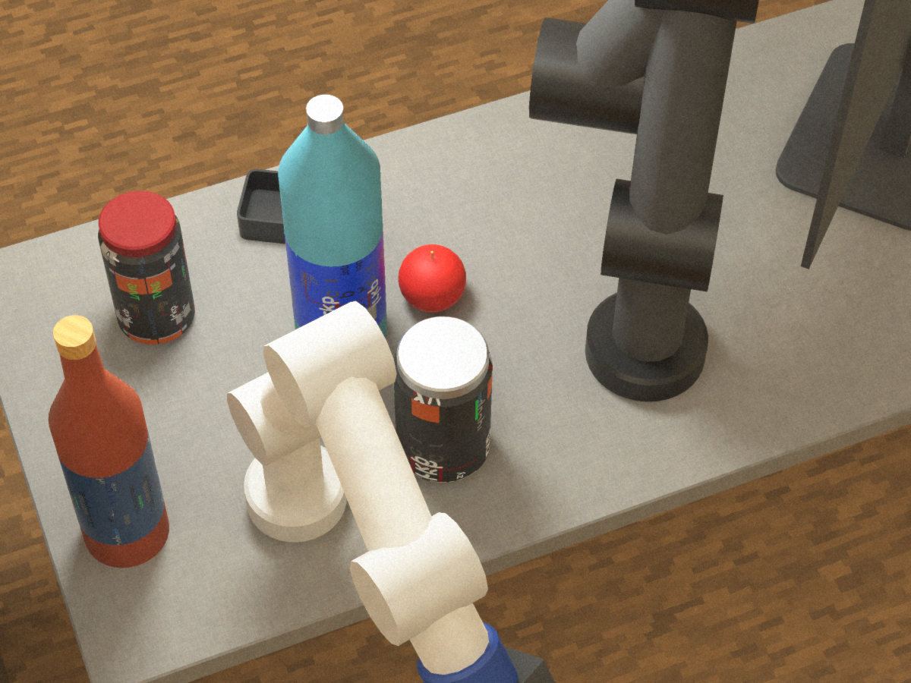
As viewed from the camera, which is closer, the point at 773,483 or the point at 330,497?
the point at 330,497

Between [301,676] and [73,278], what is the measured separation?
0.65 metres

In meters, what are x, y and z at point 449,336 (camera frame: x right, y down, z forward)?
(-0.006, -0.004, 1.644)

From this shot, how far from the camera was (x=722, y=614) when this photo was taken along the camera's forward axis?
233.0cm

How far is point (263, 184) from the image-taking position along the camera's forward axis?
1.92m

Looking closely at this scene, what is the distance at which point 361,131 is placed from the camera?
9.153 ft

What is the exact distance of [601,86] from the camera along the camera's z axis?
158.0cm

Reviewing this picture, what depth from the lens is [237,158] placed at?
108.58 inches

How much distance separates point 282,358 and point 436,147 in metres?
0.64

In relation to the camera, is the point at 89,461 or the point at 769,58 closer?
the point at 89,461

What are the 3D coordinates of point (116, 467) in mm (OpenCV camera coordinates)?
(-275, 103, 1553)

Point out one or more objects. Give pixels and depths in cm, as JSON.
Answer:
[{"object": "bottle", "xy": [332, 218], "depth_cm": 162.7}]

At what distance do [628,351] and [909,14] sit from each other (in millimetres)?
398

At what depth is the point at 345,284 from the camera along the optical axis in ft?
5.59

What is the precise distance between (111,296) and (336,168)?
0.31 meters

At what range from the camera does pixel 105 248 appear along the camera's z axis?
5.652ft

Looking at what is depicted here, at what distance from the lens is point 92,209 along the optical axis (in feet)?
8.87

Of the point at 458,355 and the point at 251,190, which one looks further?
the point at 251,190
